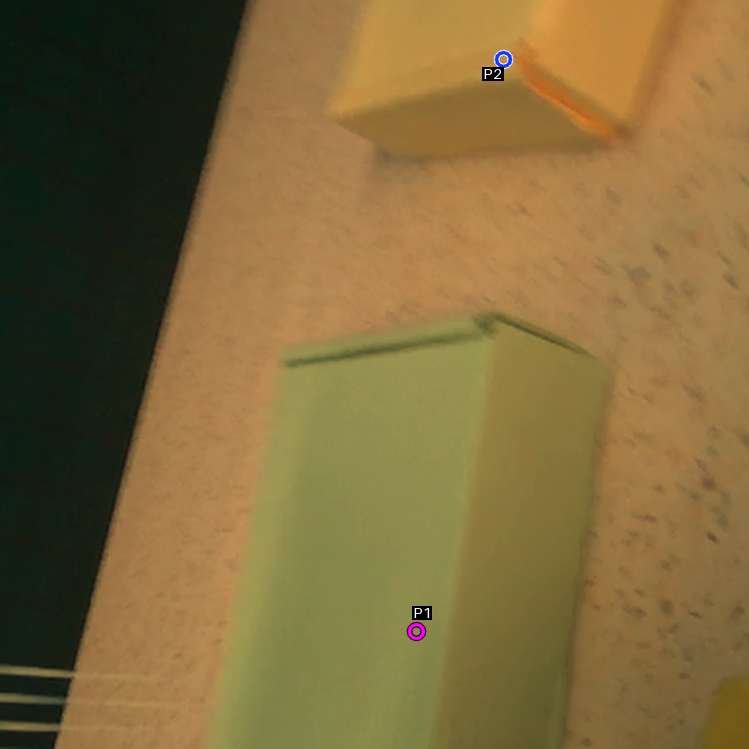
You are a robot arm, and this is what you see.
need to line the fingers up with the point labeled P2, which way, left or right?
Right, no doubt.
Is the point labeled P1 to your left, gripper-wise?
No.
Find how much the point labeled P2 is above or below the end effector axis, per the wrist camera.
I'd say 7.1cm up.
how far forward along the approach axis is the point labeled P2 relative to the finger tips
14.9cm forward.
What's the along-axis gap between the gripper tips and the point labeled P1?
I'd say 6.9cm.
